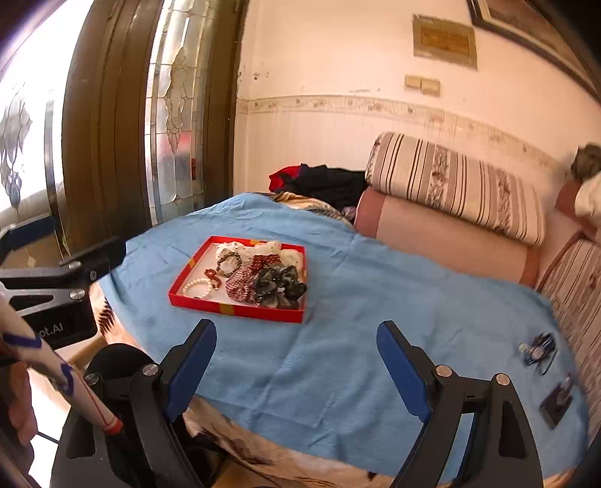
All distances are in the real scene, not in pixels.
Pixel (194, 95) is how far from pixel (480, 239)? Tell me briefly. The estimated distance from pixel (194, 95) to pixel (480, 239) is 146.3 centimeters.
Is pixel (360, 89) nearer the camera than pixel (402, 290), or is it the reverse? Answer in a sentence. Of pixel (360, 89) and pixel (402, 290), nearest the camera position is pixel (402, 290).
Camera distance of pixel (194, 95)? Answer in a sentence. The estimated depth of pixel (194, 95) from the camera is 90.7 centimeters.
